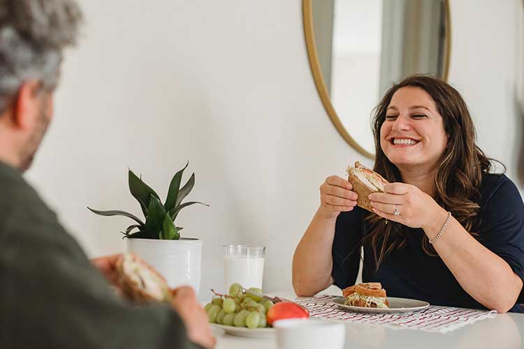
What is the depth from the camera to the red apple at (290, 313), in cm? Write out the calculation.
Edge pixels: (266, 318), (307, 310)
Physical span parallel to the image plane ≈ 6.9 cm
Apparent span = √((307 - 266)² + (318 - 310)²) = 42 px
Focal length ≈ 660 px
Distance from the camera = focal length · physical span / apparent span = 660 · 6.9 / 42 = 108.4 cm
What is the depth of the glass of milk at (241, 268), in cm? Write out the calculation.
Edge pixels: (245, 245), (245, 288)
Physical span parallel to the image plane ≈ 10.2 cm
Apparent span = 288 - 245 = 43 px
Distance from the camera = focal length · physical span / apparent span = 660 · 10.2 / 43 = 156.6 cm
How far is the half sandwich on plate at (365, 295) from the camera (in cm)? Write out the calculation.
Edge pixels: (342, 295), (386, 295)
Physical span parallel to the image plane ≈ 9.7 cm
Apparent span = 386 - 342 = 44 px
Distance from the camera = focal length · physical span / apparent span = 660 · 9.7 / 44 = 145.5 cm
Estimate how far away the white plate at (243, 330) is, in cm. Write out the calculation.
Edge pixels: (213, 329), (274, 333)
Physical span parallel to the image plane ≈ 10.2 cm
Apparent span = √((274 - 213)² + (333 - 329)²) = 61 px
Distance from the camera = focal length · physical span / apparent span = 660 · 10.2 / 61 = 110.4 cm
